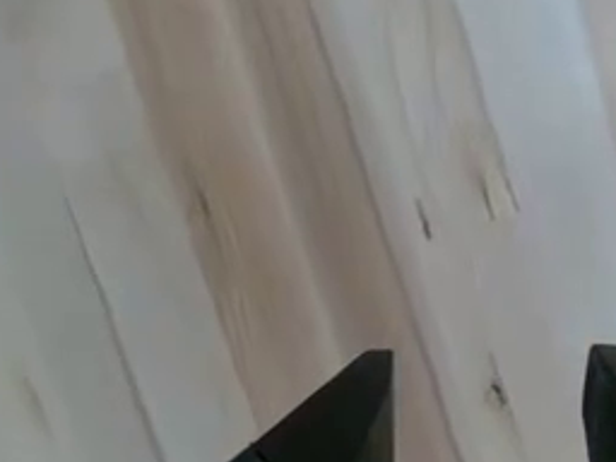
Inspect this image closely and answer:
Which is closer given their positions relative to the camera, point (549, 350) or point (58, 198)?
point (549, 350)

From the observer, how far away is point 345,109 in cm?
31.2

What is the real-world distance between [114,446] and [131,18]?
0.587ft

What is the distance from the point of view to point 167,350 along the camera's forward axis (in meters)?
0.339

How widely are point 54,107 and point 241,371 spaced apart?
131 millimetres

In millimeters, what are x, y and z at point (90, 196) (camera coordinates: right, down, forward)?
(-87, -14, 335)

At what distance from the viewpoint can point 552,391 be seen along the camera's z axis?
313 millimetres

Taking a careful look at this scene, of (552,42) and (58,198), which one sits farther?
(58,198)

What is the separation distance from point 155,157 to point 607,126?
181mm

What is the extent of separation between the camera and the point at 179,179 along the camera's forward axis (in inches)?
12.90

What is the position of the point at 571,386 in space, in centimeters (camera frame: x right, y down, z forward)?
(10.9, 6.4, 31.2)

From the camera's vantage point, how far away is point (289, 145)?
0.318 meters

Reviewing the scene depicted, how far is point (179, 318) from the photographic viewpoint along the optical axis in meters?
0.336

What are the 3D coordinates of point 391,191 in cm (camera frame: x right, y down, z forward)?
(3.4, -1.6, 31.4)

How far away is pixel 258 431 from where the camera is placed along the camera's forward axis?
0.337 m

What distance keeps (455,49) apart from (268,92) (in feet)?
0.249

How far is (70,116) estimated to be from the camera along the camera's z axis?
0.332 m

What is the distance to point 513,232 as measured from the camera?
1.009 ft

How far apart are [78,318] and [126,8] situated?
0.129 m

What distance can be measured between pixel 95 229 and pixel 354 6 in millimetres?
139
